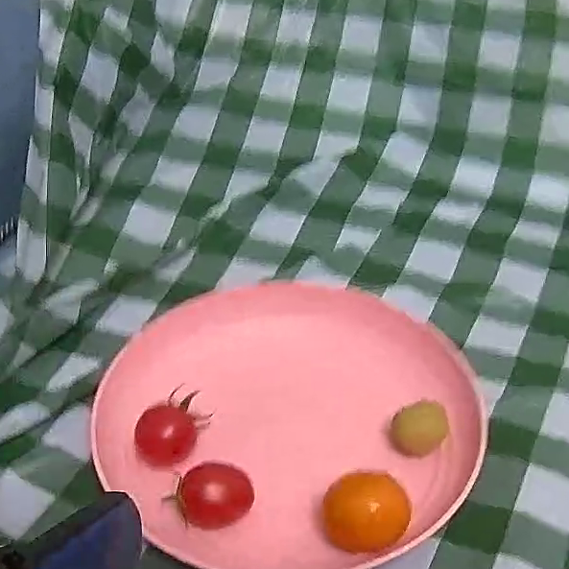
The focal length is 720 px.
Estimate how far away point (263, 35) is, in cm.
60.5
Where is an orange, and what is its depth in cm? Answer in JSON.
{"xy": [366, 510], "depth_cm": 30.8}
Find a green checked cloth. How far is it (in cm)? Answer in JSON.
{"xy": [565, 77], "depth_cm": 56.1}
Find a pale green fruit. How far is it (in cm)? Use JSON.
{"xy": [421, 427], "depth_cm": 36.1}
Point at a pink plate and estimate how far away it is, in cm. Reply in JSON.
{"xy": [277, 355], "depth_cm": 41.4}
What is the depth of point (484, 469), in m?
0.361
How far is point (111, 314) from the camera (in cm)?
44.3
